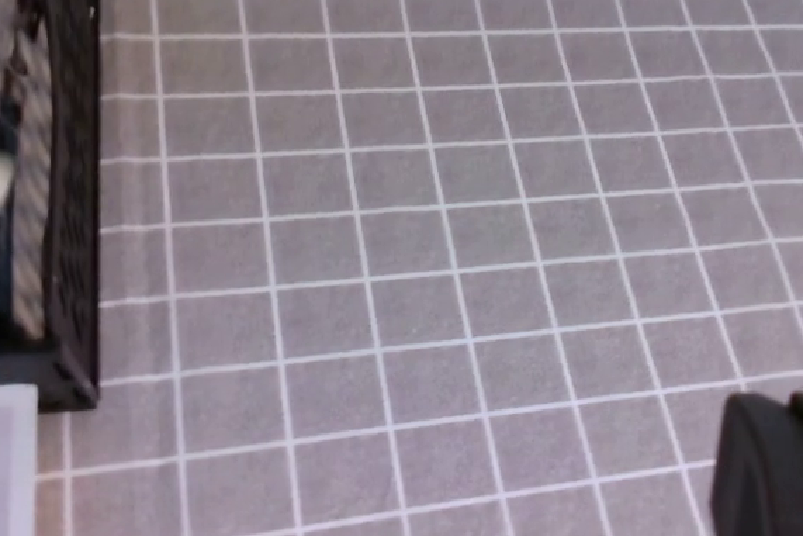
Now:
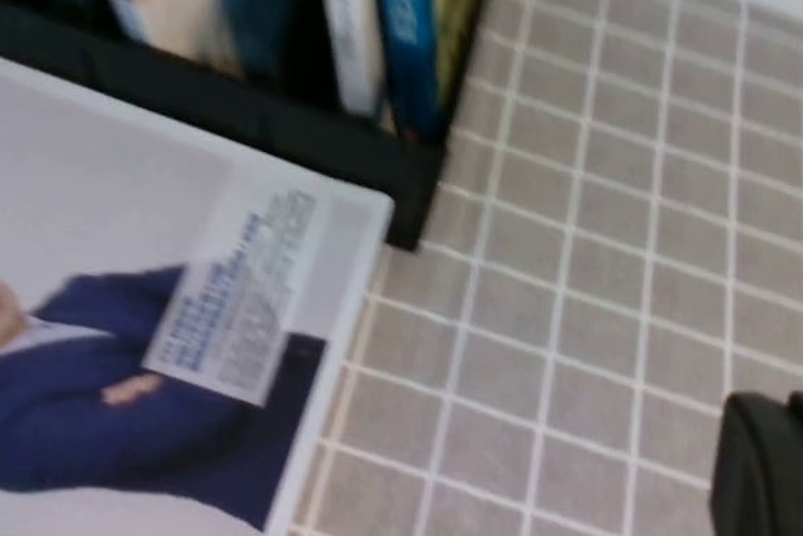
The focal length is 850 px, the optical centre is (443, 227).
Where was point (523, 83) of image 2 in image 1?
[174, 140]
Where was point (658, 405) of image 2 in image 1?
[418, 445]
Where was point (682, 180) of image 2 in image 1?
[379, 179]
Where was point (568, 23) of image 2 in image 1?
[204, 45]
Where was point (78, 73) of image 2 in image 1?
out of view
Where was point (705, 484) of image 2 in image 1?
[486, 508]
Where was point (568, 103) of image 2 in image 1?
[234, 143]
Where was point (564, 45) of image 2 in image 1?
[207, 74]
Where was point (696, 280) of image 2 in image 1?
[423, 288]
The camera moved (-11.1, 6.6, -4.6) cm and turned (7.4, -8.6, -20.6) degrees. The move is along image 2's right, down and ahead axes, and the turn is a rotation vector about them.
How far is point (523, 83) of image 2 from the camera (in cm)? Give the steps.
Same point in image 1: (174, 140)
Lens distortion: small
With the camera's turn undone = (174, 140) rotated by (-7.4, 8.6, 20.6) degrees = (335, 186)
Shift in x = 335 - 523 = -188 px
Pixels from centre = 335 - 443 = -108 px
Depth = (focal length · move right - pixels from centre · move ahead) / shift = (850 · (-11.1) - (-108) · (-4.6)) / (-188) = (-9435 - 496.8) / (-188) = -9931.8 / (-188) = 52.8 cm
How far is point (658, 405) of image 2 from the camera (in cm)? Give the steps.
Same point in image 1: (418, 445)
Lens distortion: small
With the camera's turn undone = (418, 445) rotated by (-7.4, 8.6, 20.6) degrees = (446, 564)
Shift in x = 446 - 658 = -212 px
Pixels from centre = 446 - 443 = 3 px
Depth = (focal length · move right - pixels from centre · move ahead) / shift = (850 · (-11.1) - 3 · (-4.6)) / (-212) = (-9435 - (-13.8)) / (-212) = -9421.2 / (-212) = 44.4 cm
